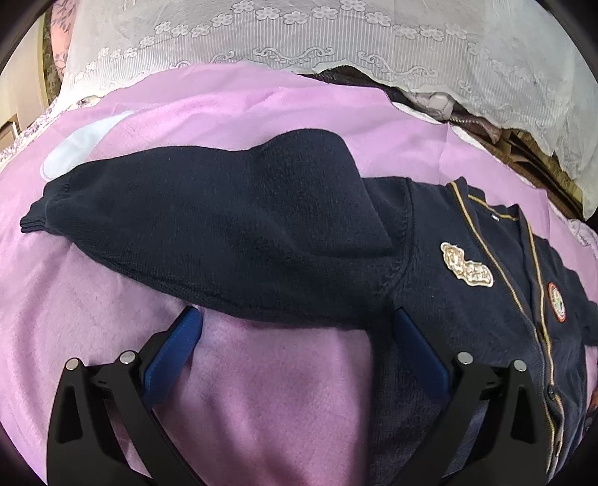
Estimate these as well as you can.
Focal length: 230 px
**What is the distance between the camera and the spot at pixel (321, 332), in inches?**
It's roughly 4.0 in from the lens.

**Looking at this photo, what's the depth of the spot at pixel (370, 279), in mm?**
It's roughly 103 mm from the lens.

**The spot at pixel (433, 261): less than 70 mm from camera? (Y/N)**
N

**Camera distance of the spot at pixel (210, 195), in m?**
Approximately 0.121 m.

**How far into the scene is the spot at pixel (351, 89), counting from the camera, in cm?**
That's 28.4 cm.

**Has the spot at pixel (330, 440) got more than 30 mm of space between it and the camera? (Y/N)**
Y

